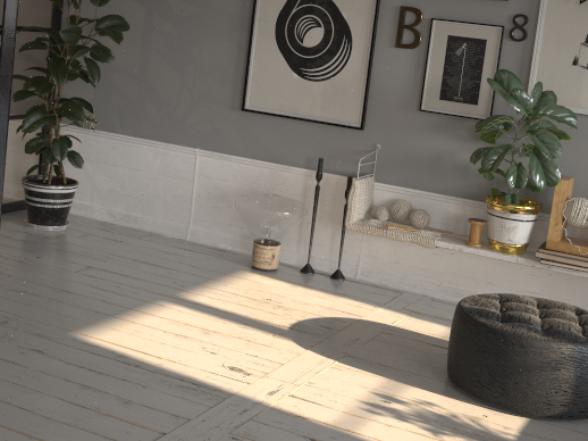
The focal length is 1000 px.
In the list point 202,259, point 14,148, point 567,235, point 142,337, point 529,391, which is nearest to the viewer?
point 529,391

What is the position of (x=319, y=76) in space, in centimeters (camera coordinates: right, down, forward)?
(15, -86, 595)

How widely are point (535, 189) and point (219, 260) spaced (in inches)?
74.8

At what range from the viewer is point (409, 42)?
5.71 metres

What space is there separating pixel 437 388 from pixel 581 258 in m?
1.29

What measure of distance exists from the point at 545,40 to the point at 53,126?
3.11 metres

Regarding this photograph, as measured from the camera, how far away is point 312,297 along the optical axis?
552 cm

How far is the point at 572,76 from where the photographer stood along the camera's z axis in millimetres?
5326

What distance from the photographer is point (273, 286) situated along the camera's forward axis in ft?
18.5

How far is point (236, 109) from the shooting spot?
20.5 feet

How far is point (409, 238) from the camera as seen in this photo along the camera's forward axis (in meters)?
5.54

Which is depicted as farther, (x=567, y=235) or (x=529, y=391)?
(x=567, y=235)

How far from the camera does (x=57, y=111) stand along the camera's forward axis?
5910 millimetres

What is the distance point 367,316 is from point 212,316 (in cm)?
84

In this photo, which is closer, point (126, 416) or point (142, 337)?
point (126, 416)

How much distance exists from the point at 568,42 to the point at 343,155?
145 cm

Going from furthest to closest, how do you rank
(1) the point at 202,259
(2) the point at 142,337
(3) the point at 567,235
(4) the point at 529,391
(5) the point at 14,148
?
(5) the point at 14,148 > (1) the point at 202,259 > (3) the point at 567,235 > (2) the point at 142,337 > (4) the point at 529,391

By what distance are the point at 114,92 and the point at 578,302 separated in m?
3.22

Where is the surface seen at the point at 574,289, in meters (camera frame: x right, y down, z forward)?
(1.52, 0.37, 5.50)

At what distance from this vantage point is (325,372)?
440 centimetres

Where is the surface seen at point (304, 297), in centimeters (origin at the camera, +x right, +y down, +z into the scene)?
(6, 41, 550)

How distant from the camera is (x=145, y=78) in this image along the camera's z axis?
650 cm

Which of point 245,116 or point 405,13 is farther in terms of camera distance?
point 245,116
